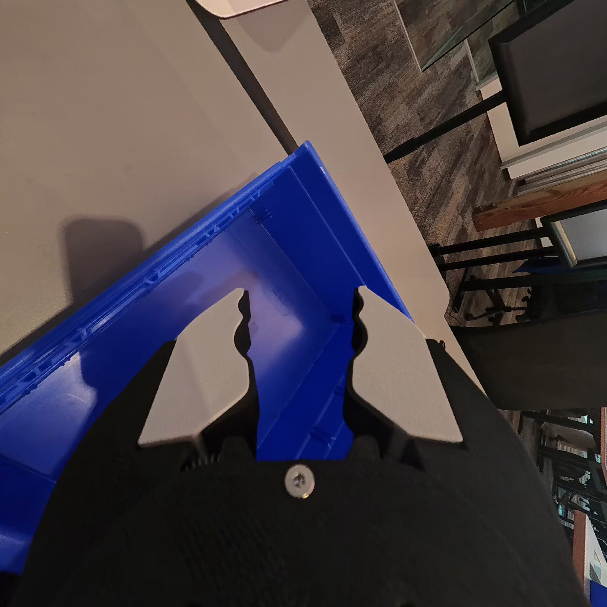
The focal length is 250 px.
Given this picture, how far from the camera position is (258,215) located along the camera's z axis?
0.876 ft

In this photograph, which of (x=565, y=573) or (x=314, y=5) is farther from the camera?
(x=314, y=5)

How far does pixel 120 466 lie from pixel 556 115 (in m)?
0.869

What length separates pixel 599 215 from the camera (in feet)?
1.547

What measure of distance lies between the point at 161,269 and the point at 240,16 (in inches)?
12.36

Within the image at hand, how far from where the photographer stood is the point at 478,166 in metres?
2.695

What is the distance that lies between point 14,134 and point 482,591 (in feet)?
0.974

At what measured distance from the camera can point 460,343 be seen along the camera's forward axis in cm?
87.7

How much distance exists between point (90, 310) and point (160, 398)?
7.1 cm

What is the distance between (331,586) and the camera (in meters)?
0.038

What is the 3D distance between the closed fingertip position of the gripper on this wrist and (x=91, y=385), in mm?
174

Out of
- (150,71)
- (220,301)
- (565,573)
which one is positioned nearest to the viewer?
(565,573)

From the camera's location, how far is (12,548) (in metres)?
0.126

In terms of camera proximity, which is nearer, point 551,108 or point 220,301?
point 220,301

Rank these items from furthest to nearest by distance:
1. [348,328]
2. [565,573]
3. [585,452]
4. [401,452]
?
[585,452] → [348,328] → [401,452] → [565,573]

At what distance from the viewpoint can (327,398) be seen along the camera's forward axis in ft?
0.870

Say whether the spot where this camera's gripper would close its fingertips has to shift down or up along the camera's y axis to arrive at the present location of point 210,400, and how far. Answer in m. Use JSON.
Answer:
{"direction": "down", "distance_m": 0.033}

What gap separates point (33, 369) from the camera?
11.2 cm

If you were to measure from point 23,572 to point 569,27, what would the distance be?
815mm

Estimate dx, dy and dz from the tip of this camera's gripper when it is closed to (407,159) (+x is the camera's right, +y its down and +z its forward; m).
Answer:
(0.751, -1.028, 1.689)

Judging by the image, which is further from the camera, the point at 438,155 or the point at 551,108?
the point at 438,155

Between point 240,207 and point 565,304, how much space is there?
8.949ft

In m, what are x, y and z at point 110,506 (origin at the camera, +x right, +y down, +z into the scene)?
(-0.038, 0.040, 0.050)

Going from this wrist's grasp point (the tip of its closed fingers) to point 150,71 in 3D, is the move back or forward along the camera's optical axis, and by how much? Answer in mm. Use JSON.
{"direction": "forward", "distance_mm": 72}

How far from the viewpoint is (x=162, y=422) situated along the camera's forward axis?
0.065 metres

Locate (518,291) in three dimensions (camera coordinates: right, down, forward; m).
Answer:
(2.766, -0.153, 3.284)

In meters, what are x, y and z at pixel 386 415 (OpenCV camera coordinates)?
(0.022, 0.029, 0.066)
